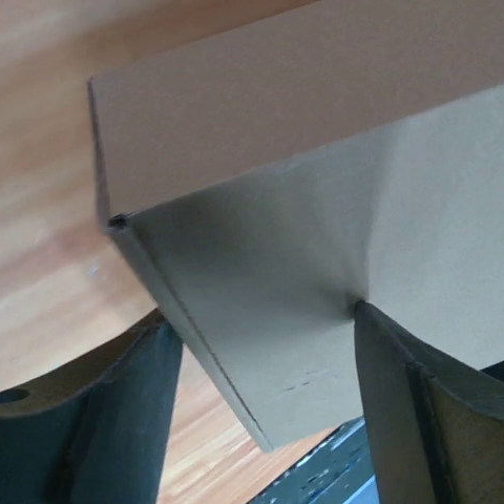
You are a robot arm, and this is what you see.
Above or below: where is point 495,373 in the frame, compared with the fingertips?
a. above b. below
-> b
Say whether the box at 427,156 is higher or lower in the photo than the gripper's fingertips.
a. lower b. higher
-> b
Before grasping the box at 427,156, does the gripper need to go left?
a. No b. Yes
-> a
